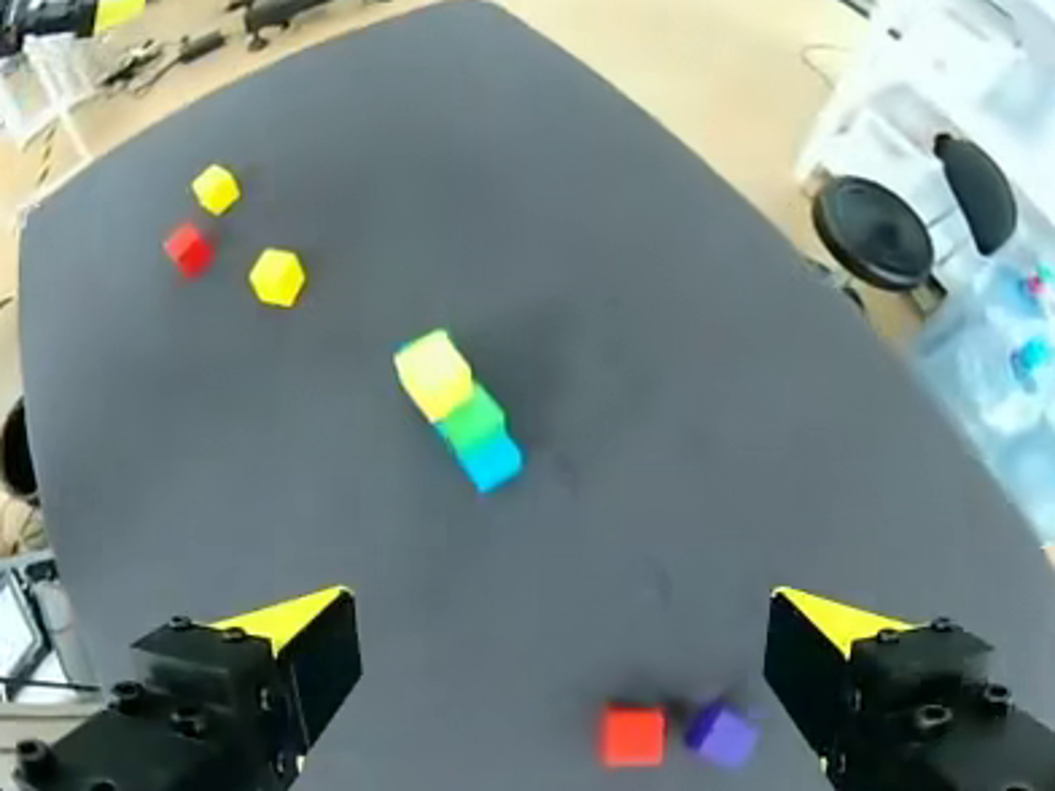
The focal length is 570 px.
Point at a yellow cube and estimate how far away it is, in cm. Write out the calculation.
Pixel: (437, 378)
Endpoints: (414, 343), (455, 406)
Span in the image = sqrt((455 - 414)^2 + (406 - 343)^2) = 75 px
Physical span ≈ 4.1 cm
Depth = focal length * physical span / span in the image = 570 * 4.1 / 75 = 31.2 cm
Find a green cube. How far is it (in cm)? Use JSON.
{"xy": [477, 418], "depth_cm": 31.8}
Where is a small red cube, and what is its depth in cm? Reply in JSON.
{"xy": [633, 733], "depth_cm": 27.8}
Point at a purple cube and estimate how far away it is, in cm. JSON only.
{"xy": [722, 738], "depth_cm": 28.0}
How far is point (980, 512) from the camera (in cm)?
39.2
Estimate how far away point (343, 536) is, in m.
0.336
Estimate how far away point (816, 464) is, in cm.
39.6
